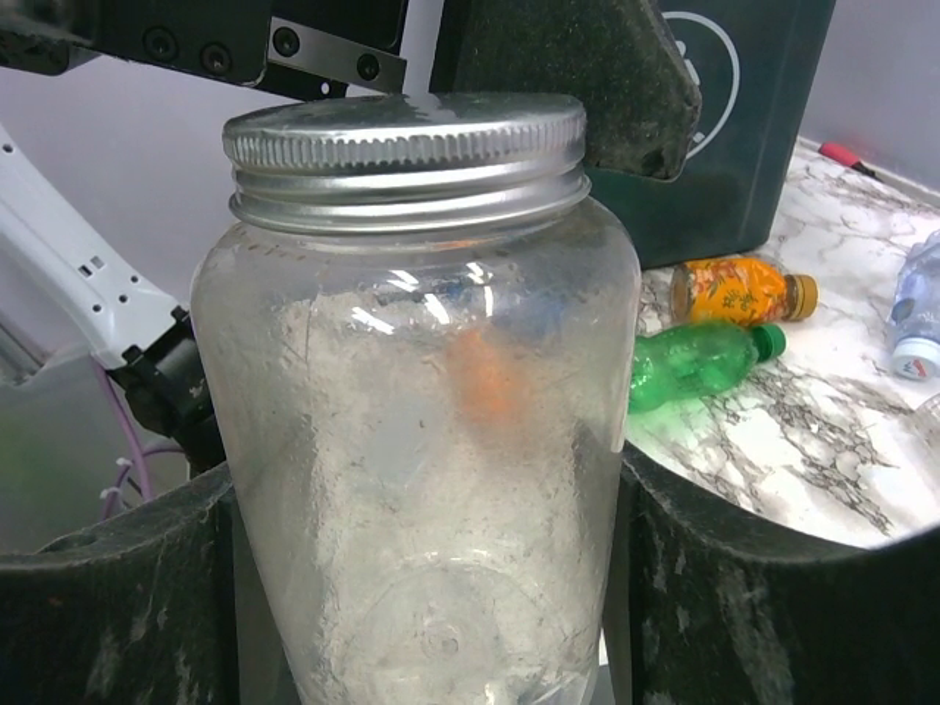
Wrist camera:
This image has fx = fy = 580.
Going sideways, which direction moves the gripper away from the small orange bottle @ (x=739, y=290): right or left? left
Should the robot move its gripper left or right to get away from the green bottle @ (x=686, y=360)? left
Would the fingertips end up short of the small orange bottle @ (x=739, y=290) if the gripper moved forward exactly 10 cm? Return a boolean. true
